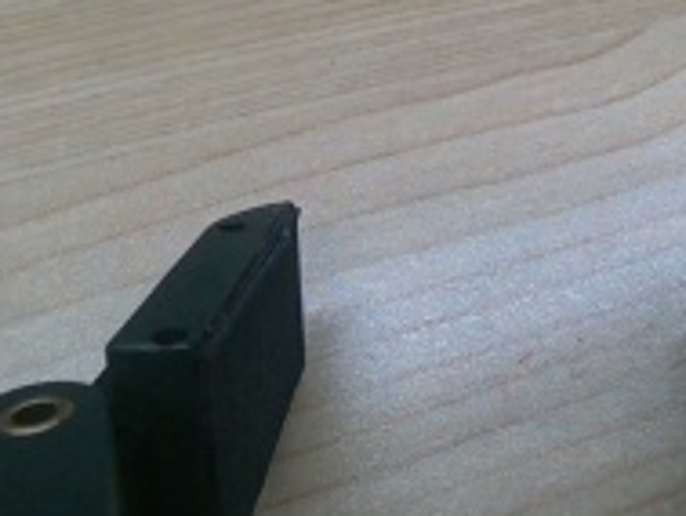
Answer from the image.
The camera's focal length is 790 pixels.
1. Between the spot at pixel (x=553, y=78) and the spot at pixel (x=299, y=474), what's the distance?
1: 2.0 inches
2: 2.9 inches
2
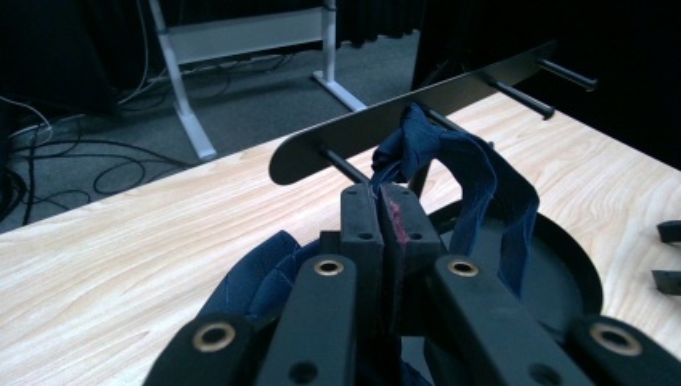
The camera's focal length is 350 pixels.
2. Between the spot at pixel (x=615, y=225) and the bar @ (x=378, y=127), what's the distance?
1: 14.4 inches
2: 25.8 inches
1
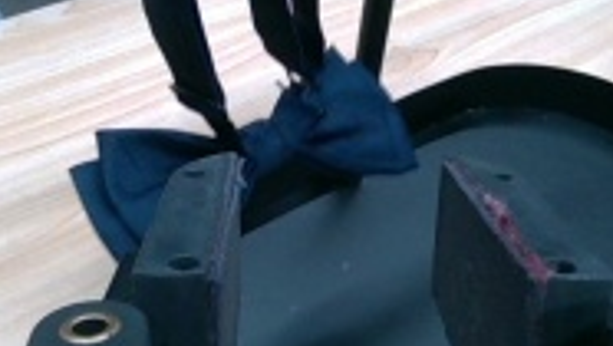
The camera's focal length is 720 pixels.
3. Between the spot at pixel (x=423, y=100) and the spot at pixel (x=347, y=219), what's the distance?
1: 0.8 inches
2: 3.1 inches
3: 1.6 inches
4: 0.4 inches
2
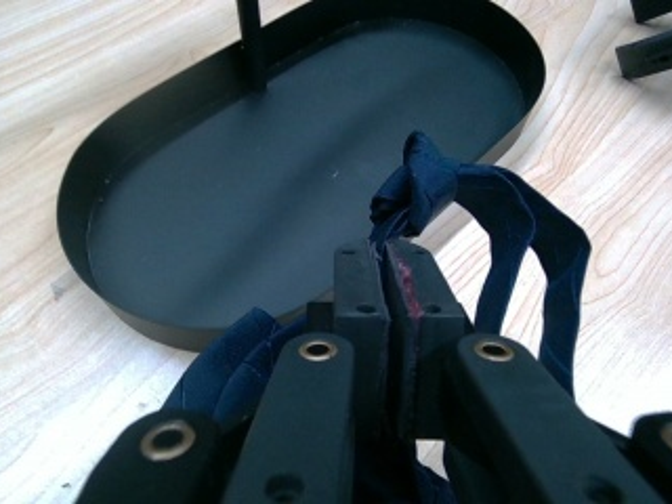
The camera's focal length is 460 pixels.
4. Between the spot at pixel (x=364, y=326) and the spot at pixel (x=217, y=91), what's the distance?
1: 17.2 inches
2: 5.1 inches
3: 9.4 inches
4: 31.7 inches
3
